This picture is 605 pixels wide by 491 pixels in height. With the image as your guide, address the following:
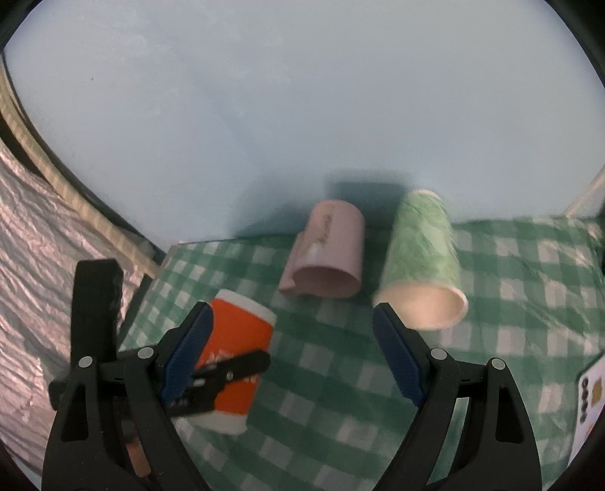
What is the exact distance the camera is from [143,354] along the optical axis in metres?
0.067

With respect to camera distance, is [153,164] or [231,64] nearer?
[231,64]

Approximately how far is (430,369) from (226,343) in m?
0.139

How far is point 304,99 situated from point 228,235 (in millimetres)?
299

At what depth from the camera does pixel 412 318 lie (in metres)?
0.202

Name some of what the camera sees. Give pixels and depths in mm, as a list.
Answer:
- checked cloth (340, 397): 194 mm

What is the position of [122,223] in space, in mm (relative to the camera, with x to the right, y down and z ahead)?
(-493, -63, 540)

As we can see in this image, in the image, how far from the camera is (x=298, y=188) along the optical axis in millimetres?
288

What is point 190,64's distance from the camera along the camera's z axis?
169 mm

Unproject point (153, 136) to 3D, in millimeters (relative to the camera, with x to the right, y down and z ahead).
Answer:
(-201, -157, 265)

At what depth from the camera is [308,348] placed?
0.792ft

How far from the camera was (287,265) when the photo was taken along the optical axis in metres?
0.309

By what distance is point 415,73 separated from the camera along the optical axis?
0.437 ft

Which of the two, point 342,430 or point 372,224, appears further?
point 372,224

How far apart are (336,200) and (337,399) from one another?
218mm

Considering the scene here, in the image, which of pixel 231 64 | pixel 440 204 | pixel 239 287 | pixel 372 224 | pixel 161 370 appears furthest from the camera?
pixel 239 287

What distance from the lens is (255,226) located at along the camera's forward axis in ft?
1.249

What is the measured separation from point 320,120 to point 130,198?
452 millimetres
